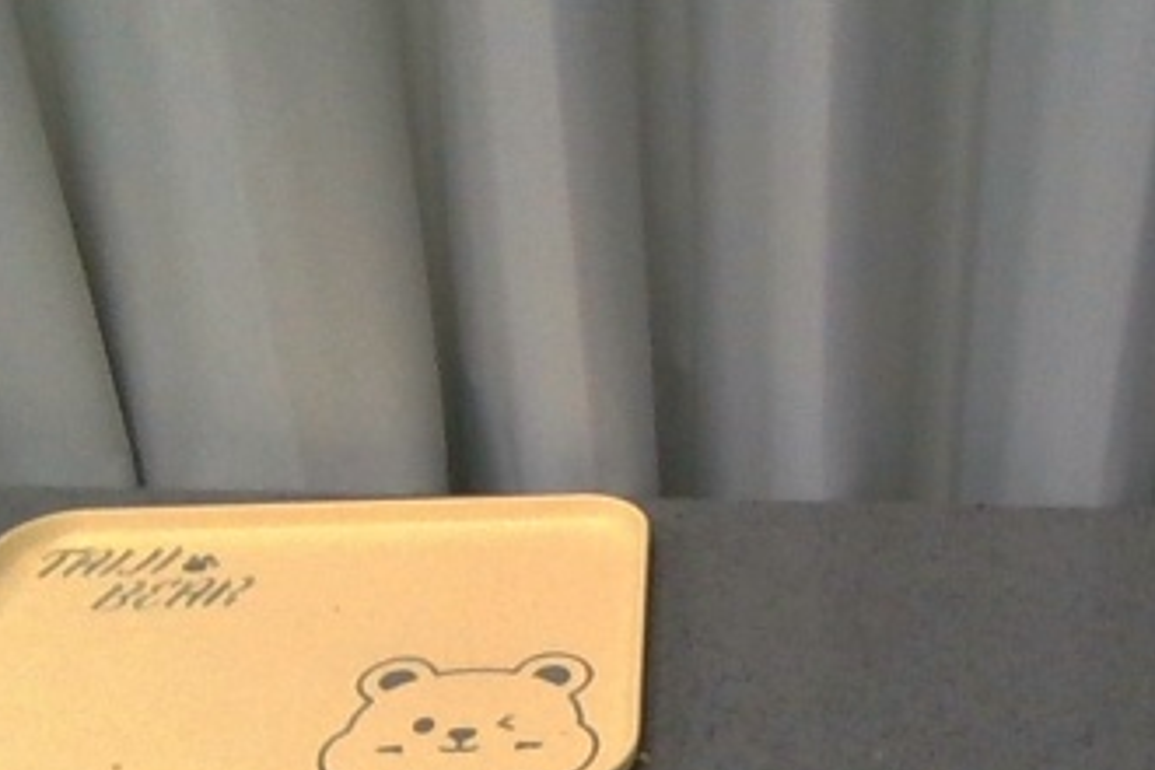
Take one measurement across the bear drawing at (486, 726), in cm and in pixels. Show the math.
Real span ~ 9.7 cm
Edges: (343, 730), (585, 724)
Span in the image = sqrt((585 - 343)**2 + (730 - 724)**2) = 242 px
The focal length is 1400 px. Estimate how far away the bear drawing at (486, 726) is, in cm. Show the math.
Distance from the camera = focal length * real span / span in the image = 1400 * 9.7 / 242 = 56.1 cm
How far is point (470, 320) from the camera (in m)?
0.70
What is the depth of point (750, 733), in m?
0.56
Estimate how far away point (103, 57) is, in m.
0.63
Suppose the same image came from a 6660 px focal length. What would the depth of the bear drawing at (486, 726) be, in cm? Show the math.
Distance from the camera = focal length * real span / span in the image = 6660 * 9.7 / 242 = 267.0 cm
